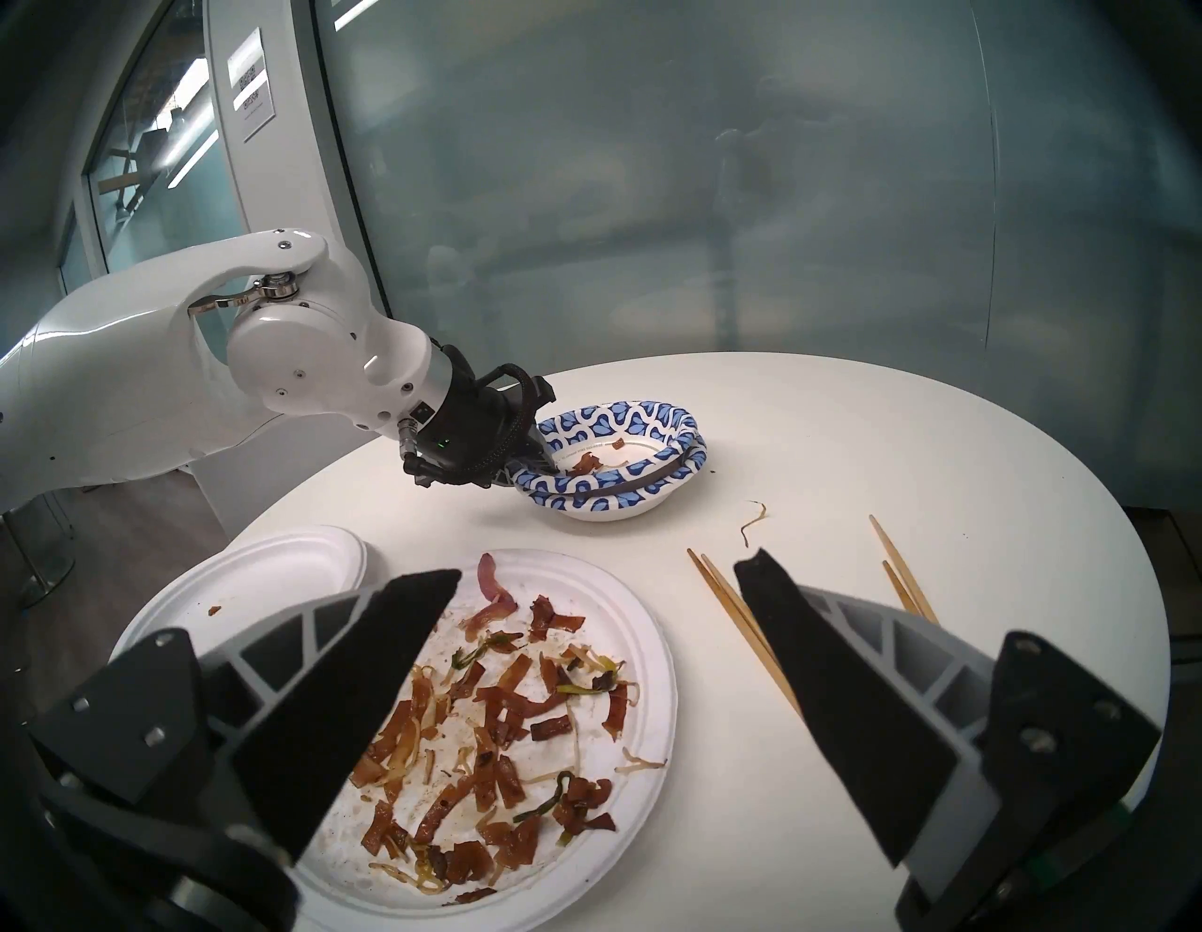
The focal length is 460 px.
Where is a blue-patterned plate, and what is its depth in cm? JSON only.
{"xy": [636, 483], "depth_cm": 35.6}
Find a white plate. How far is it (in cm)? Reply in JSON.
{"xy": [552, 875], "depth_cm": 15.7}
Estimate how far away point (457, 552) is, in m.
0.394
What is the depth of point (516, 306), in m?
1.046
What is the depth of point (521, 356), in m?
1.113
